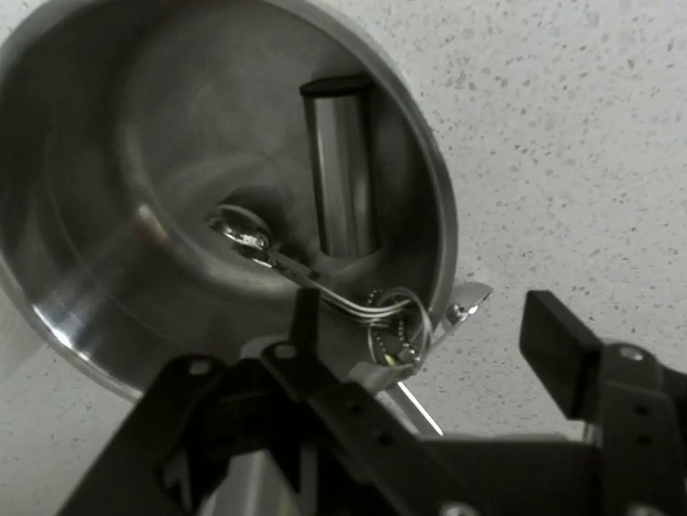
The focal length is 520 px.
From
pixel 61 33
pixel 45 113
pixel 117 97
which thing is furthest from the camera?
pixel 117 97

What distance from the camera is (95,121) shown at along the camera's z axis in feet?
0.753

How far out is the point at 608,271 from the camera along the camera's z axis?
0.284 m

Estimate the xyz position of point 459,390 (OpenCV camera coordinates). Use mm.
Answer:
(72, 83, 332)

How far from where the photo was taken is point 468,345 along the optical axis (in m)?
0.315

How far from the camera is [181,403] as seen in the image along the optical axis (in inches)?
3.93

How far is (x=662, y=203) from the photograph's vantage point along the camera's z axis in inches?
10.42

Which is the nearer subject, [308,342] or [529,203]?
[308,342]

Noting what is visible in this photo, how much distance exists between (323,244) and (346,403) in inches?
6.17

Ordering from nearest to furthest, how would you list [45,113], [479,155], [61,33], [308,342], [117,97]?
[308,342], [61,33], [45,113], [117,97], [479,155]

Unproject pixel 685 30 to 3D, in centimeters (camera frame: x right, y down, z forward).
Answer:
(14.5, -9.7, 22.9)

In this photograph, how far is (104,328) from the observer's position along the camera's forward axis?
23.8 centimetres

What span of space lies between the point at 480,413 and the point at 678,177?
17.6cm

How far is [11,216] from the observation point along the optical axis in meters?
0.199

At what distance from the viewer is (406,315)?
19.9cm

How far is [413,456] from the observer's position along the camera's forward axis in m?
0.080

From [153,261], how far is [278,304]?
6.9 centimetres

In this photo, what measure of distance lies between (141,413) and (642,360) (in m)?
0.108

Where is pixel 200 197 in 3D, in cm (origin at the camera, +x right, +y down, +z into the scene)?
(-7.5, -3.2, 27.3)

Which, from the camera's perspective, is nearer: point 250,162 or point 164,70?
point 164,70

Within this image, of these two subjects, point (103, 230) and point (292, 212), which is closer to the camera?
point (103, 230)

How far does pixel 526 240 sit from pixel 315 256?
0.111 meters

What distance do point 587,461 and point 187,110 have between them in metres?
0.226
